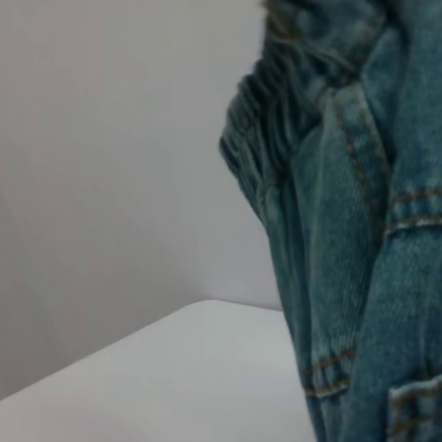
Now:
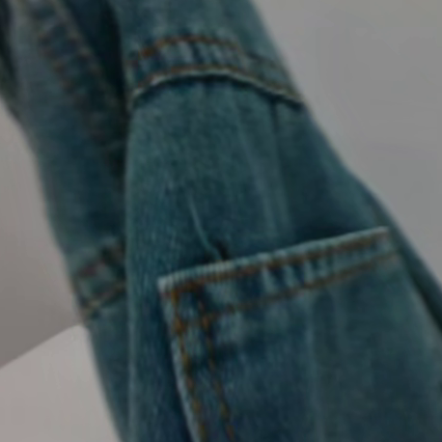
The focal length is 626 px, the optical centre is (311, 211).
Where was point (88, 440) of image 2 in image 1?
[228, 413]
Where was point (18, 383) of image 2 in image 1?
[154, 352]
